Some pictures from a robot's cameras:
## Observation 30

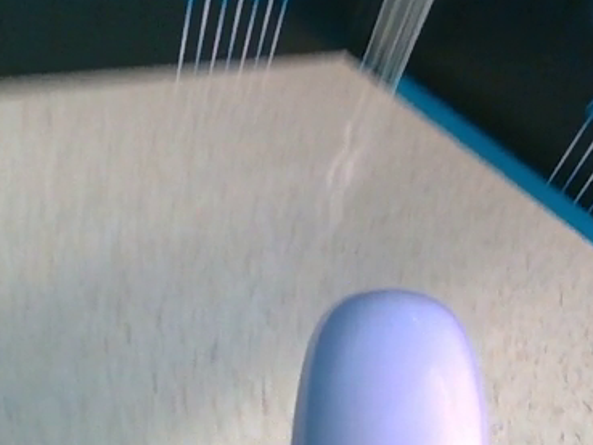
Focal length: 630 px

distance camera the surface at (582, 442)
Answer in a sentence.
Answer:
The surface at (582, 442) appears at a camera distance of 37.5 cm.
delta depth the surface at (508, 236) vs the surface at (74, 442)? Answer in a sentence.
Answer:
With the surface at (74, 442) set to zero depth, the surface at (508, 236) sits at 24.6 cm.
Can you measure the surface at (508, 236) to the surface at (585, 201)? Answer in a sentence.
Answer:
Going straight from the surface at (508, 236) to the surface at (585, 201) covers 15.7 cm.
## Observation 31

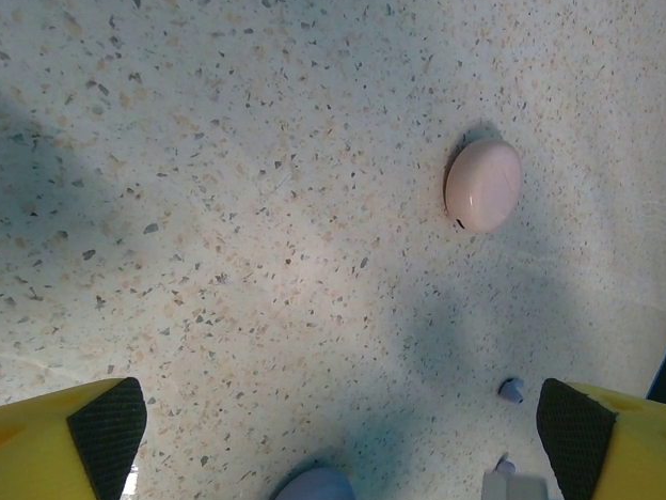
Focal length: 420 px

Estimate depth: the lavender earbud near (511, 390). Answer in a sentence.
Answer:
The lavender earbud near (511, 390) lies at roughly 31.3 cm from the camera.
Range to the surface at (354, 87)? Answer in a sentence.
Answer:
The surface at (354, 87) has a depth from the camera of 16.5 cm.
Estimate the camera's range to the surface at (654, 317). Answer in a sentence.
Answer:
In this image, the depth of the surface at (654, 317) is roughly 57.5 cm.
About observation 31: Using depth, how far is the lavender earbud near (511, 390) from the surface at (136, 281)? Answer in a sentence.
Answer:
The Euclidean distance from the lavender earbud near (511, 390) to the surface at (136, 281) measures 28.5 cm.
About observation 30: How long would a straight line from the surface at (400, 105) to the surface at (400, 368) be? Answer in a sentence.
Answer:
The distance from the surface at (400, 105) to the surface at (400, 368) is 66.3 cm.
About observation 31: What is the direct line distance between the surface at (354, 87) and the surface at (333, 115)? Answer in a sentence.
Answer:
The surface at (354, 87) and the surface at (333, 115) sit about 1.6 cm from each other.
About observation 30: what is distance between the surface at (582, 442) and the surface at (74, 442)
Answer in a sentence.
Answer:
The vector from the surface at (582, 442) to the surface at (74, 442) has a length of 29.8 cm.
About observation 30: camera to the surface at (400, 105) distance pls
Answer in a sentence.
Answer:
The range from the camera to the surface at (400, 105) is 69.8 cm.
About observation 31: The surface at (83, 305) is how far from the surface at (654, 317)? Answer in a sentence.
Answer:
The real-world distance between the surface at (654, 317) and the surface at (83, 305) is approximately 69.8 cm.
